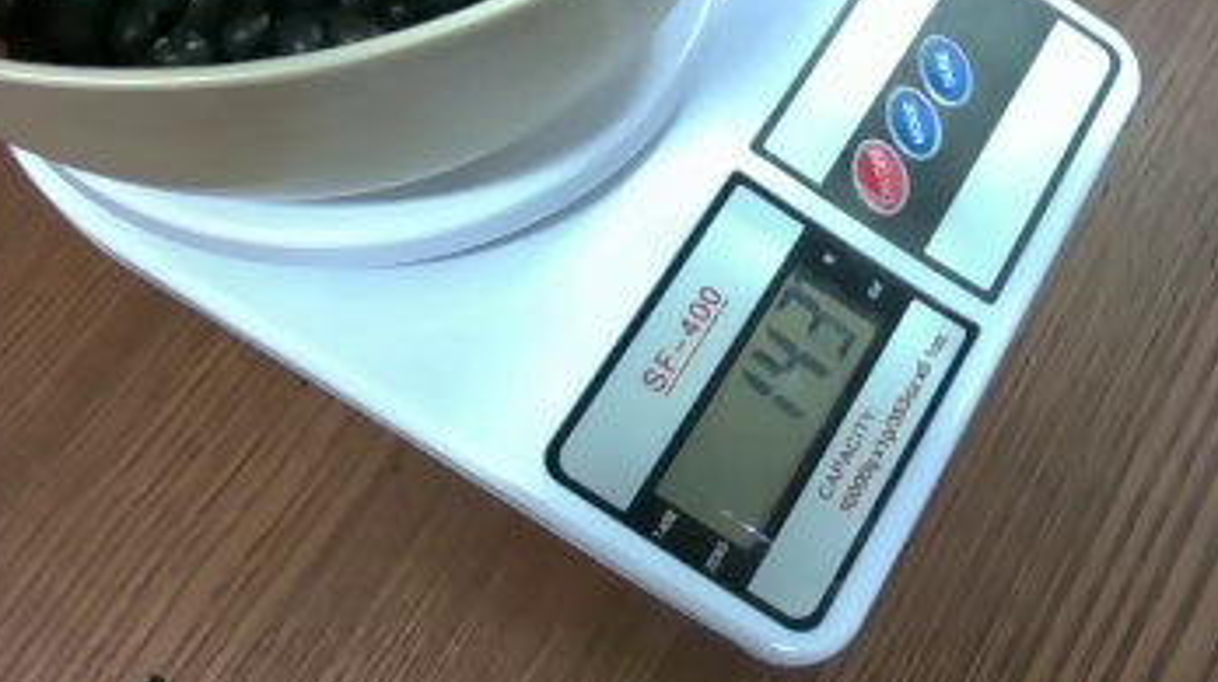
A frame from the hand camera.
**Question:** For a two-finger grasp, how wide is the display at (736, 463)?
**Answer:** 2.0 centimetres

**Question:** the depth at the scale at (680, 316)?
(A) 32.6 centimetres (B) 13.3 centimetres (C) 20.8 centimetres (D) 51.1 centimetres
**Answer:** C

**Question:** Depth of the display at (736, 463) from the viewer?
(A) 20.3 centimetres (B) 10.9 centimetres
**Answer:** A

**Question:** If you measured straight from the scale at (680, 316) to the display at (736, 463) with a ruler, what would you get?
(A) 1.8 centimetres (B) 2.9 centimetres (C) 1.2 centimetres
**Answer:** B

